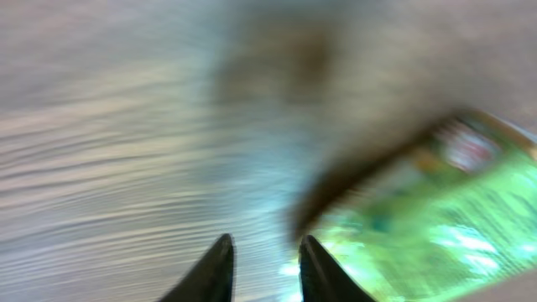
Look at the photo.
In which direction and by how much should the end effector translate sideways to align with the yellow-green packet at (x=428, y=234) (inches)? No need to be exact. right 3 in
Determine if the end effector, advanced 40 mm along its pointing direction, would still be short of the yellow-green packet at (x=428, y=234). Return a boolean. false
